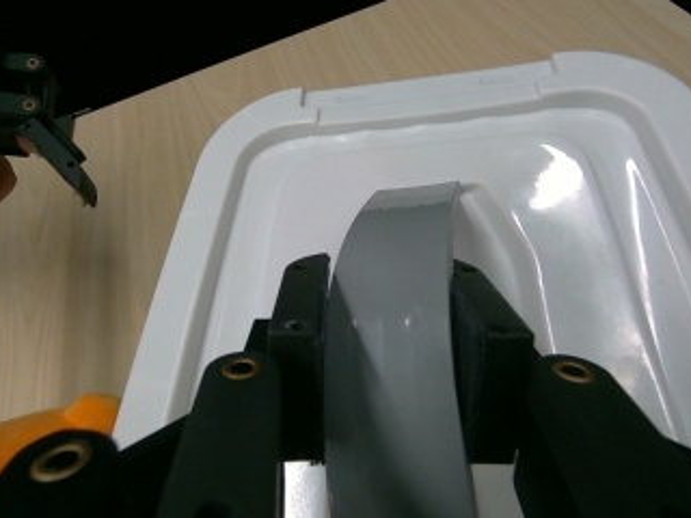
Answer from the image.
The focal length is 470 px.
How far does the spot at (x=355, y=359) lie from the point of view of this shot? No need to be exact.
Roughly 8 cm.
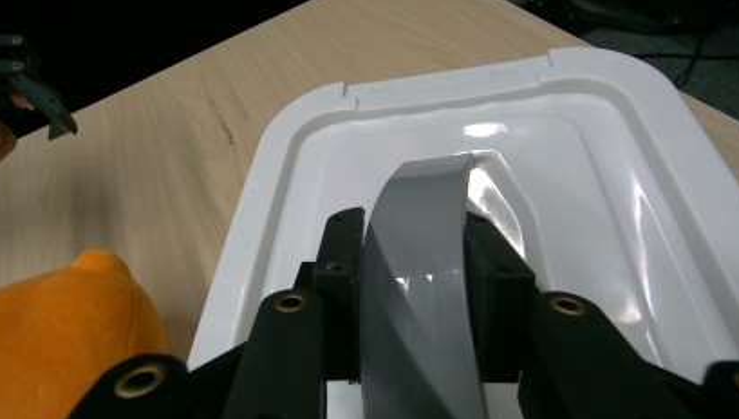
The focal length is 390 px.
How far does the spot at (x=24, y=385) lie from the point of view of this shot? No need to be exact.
Roughly 17 cm.
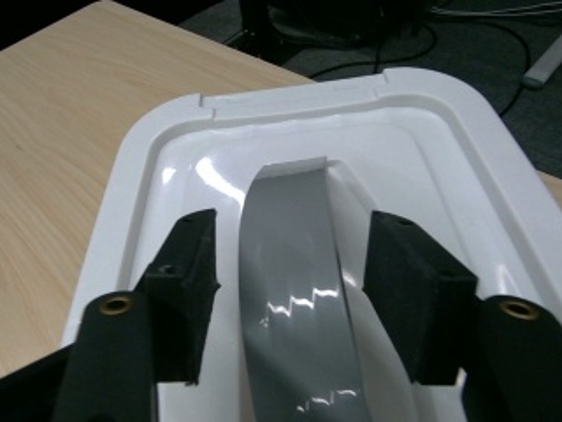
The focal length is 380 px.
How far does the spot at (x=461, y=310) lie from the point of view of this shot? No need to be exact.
Roughly 7 cm.
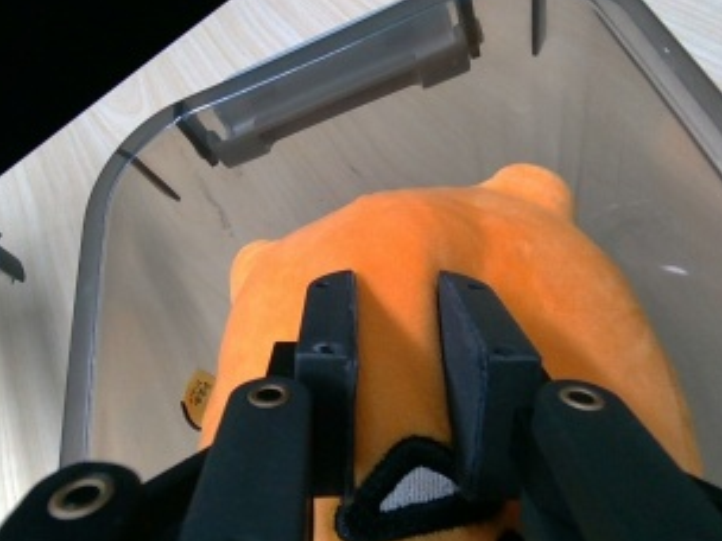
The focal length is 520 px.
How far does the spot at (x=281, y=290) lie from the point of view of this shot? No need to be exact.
Roughly 12 cm.
